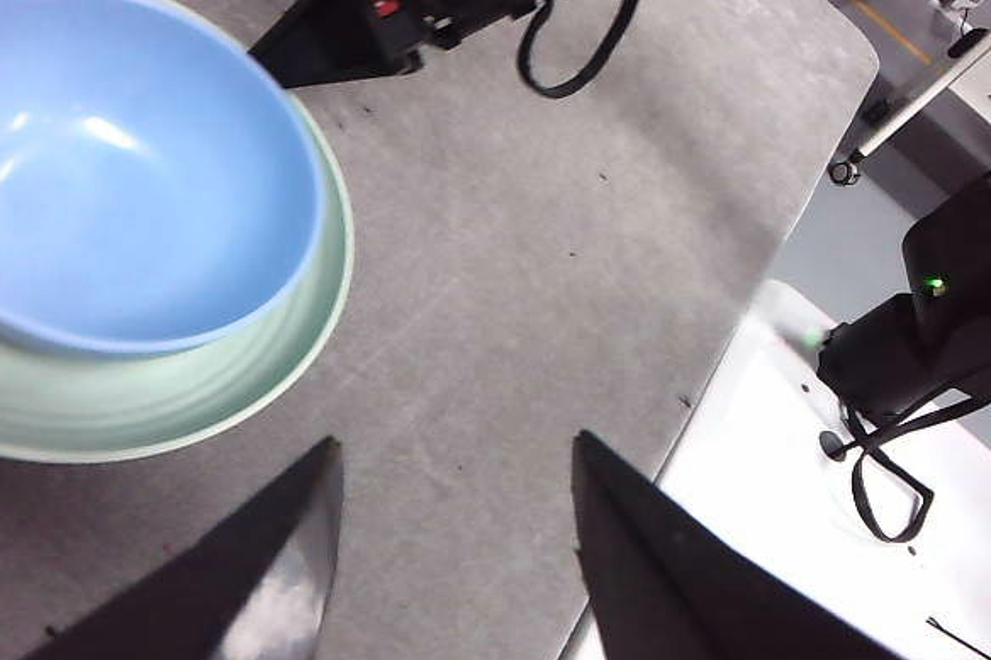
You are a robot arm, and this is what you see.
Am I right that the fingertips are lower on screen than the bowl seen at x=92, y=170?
Yes.
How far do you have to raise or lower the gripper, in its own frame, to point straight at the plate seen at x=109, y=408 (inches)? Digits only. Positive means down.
2.3
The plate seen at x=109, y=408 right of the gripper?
No.
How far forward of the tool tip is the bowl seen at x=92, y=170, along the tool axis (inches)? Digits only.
7.2
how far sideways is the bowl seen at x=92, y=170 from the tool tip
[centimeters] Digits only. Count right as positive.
-14.0
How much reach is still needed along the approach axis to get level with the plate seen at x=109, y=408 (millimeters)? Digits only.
116
